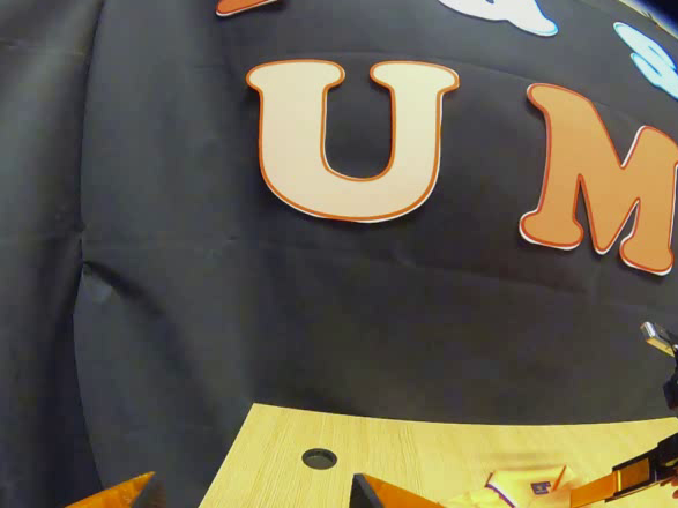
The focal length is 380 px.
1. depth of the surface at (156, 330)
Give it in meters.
The surface at (156, 330) sits about 0.574 m away.
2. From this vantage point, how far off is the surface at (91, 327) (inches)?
Estimated at 20.2 in.
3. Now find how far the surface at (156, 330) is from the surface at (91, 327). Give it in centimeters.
My estimate is 11.8 cm.
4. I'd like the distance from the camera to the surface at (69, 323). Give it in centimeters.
48.1 cm, roughly.
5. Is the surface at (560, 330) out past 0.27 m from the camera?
yes
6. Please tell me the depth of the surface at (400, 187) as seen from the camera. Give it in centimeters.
58.8 cm, roughly.
